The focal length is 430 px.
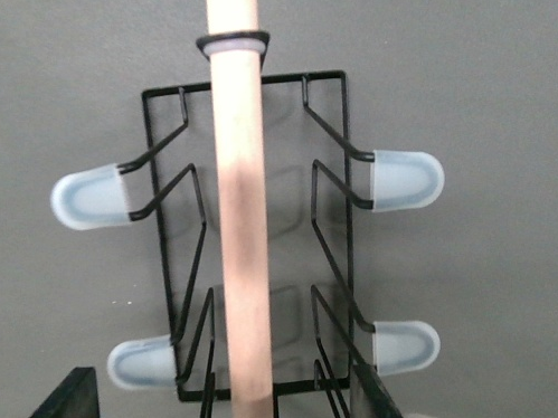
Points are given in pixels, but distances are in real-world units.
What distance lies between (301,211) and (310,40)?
0.362 feet

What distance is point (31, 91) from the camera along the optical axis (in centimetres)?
27.4

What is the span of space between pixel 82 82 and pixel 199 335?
0.603 feet

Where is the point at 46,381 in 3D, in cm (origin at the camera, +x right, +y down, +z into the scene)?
(-17.6, 13.1, 31.0)

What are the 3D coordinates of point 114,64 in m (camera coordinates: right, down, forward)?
(-0.105, -0.093, 0.275)

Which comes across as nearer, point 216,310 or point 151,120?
point 151,120

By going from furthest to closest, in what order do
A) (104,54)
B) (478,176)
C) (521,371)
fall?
(521,371), (478,176), (104,54)

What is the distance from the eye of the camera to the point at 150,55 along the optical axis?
276mm

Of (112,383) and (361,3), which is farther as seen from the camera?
(112,383)

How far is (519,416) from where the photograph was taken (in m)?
0.341

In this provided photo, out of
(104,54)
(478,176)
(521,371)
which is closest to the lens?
(104,54)

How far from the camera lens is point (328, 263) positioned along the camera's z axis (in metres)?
0.308

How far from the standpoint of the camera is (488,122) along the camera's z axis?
29.7 centimetres

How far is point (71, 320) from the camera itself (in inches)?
11.93

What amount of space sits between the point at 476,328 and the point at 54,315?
0.311 metres

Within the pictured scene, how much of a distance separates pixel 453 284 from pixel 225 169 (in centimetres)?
23.8

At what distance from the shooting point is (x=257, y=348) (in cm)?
15.0

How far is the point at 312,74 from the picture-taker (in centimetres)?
28.3

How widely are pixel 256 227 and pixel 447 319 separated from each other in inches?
9.20

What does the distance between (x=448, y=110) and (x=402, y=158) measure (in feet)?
0.442

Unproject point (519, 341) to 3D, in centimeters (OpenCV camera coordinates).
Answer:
(17.9, 9.9, 32.8)

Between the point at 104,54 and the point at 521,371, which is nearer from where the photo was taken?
the point at 104,54

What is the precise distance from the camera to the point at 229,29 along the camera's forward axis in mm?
129
